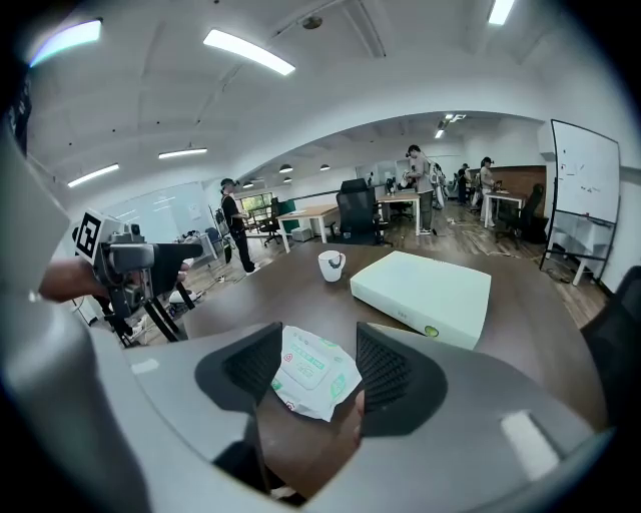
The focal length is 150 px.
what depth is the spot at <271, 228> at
Around 4.0 metres
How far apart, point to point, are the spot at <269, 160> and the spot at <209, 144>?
Around 2.7 metres
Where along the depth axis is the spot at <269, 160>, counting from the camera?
Around 3.6 metres
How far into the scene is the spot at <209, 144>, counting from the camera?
Around 3.8 metres
